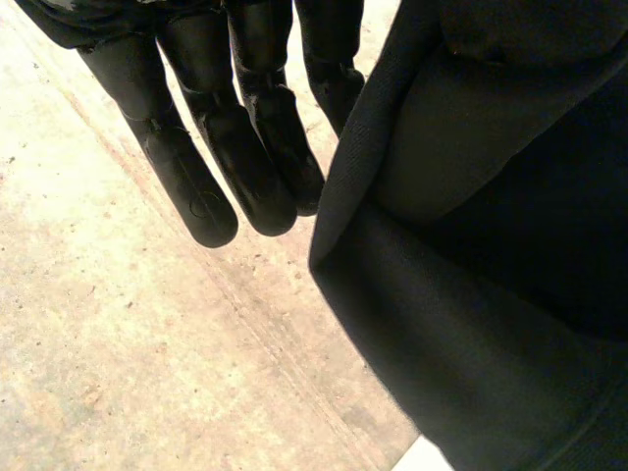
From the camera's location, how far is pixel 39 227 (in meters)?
0.60

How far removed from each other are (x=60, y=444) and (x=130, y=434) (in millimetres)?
92

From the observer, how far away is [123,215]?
638 millimetres

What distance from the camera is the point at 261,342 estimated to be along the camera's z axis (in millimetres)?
647

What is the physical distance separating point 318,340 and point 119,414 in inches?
12.87

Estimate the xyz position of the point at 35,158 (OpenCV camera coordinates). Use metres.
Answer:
(-0.457, -0.131, 0.624)

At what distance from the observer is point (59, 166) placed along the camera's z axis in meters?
0.63

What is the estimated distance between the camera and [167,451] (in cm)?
57.4

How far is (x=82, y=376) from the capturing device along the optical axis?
570 mm

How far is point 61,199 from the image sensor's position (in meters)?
0.62

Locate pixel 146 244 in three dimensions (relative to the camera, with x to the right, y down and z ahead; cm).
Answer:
(-27.9, 1.0, 63.8)

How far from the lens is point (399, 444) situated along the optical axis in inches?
26.12

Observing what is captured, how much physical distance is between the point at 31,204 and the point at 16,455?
36.4cm

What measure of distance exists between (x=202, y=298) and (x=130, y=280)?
0.388ft

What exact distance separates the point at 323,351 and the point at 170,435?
0.888 ft

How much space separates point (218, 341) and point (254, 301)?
0.288 ft

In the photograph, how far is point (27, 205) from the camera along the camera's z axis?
605 mm

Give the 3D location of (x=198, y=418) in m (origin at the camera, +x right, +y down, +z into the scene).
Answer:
(-0.181, 0.280, 0.596)
